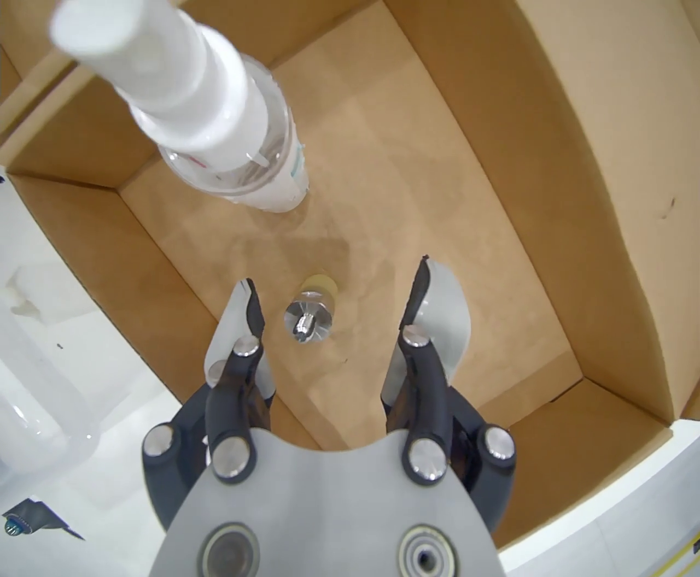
**Question:** Let me check the distance from the spot at pixel [95, 451] to the white cap @ [230, 137].
1. 18.2 centimeters 2. 44.1 centimeters 3. 11.7 centimeters 4. 28.3 centimeters
**Answer:** 4

**Question:** How far away from the viewer does the white cap @ [230, 137] sit?
1. 5.9 centimeters 2. 10.7 centimeters
**Answer:** 1

**Question:** Depth difference? the spot at pixel [509, 255] vs. the spot at pixel [225, 531].
1. 22.2 centimeters 2. 13.1 centimeters 3. 37.8 centimeters
**Answer:** 2

**Question:** Say the depth of the spot at pixel [121, 221].
1. 7.4 centimeters 2. 15.0 centimeters
**Answer:** 2

**Question:** How far is the spot at pixel [317, 208] located from the spot at pixel [225, 531]?
1. 15.2 centimeters 2. 26.4 centimeters 3. 8.7 centimeters
**Answer:** 1

